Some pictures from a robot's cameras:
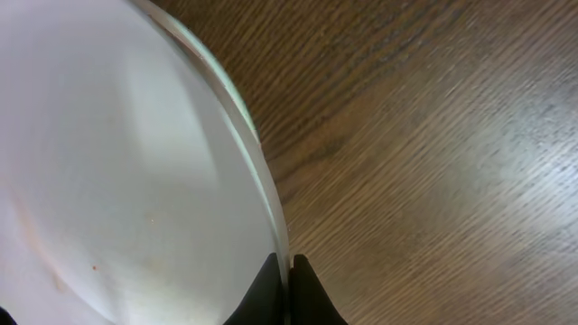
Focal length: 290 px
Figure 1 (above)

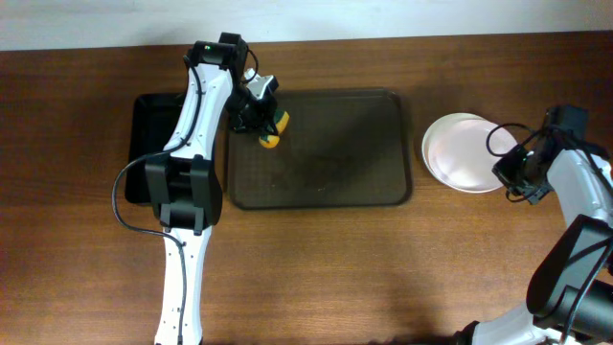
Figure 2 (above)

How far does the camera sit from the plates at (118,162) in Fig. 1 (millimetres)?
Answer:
108 millimeters
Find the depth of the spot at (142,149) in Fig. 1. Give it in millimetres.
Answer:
104 millimeters
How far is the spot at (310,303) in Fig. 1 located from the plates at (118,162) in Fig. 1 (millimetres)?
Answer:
86 millimeters
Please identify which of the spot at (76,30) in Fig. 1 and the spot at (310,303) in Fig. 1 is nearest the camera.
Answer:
The spot at (310,303) in Fig. 1
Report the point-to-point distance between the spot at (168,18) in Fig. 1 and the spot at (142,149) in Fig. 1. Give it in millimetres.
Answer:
70 millimeters
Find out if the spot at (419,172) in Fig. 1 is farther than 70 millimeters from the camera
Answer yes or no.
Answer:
Yes
